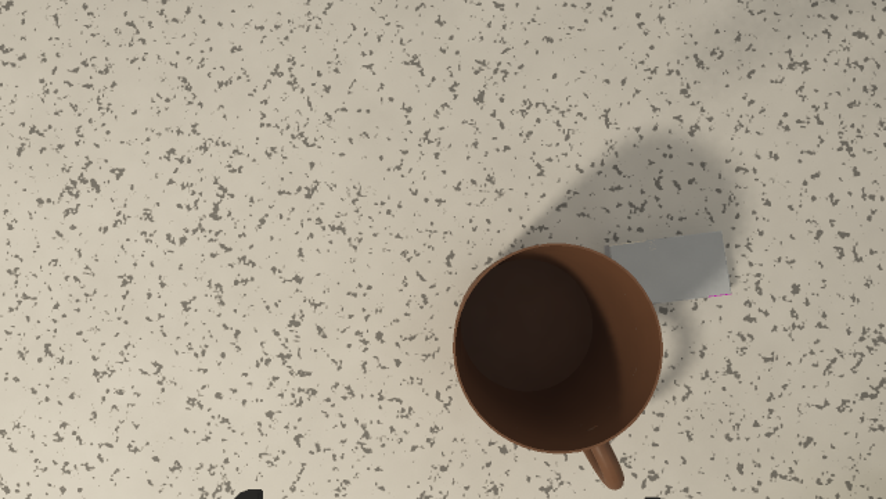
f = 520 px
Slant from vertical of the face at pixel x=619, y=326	1 degree
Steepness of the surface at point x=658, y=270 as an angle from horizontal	0 degrees
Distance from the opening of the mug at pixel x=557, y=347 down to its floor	11.2 cm
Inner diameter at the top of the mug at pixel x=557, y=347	9.5 cm
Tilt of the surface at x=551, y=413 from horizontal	88 degrees
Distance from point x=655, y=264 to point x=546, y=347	9.1 cm
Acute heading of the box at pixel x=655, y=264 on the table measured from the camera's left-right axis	7 degrees
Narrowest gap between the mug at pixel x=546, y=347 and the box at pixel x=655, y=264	1.5 cm
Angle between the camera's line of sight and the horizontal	87 degrees
